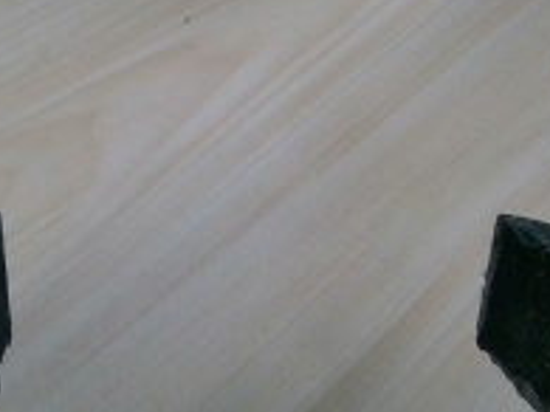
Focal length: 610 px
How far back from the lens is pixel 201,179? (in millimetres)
I'd say 180 mm.
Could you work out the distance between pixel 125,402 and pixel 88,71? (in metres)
roughly 0.111 m
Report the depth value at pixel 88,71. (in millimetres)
Maybe 199 mm.
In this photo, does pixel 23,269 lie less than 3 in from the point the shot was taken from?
No
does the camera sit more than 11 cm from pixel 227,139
Yes
